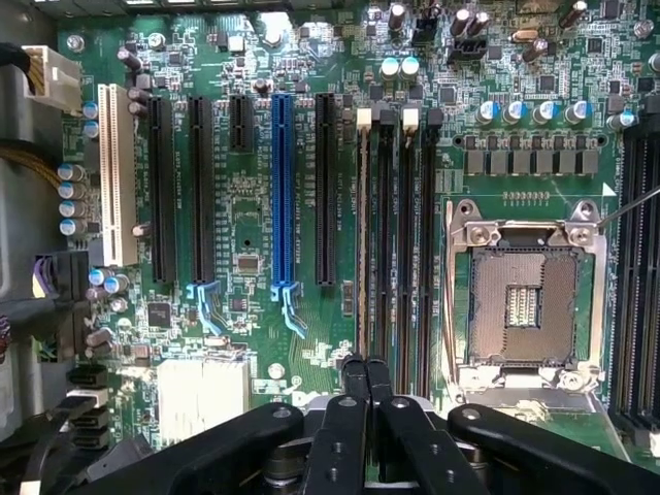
depth to pixel (x=580, y=315)	0.19 meters.
the motherboard @ (x=248, y=206) depth (from camera)	0.20 meters.
the motherboard @ (x=248, y=206) / pixel (x=157, y=211) distance	0.04 meters.
pixel (x=41, y=323) to pixel (x=455, y=238) dist	0.18 meters.
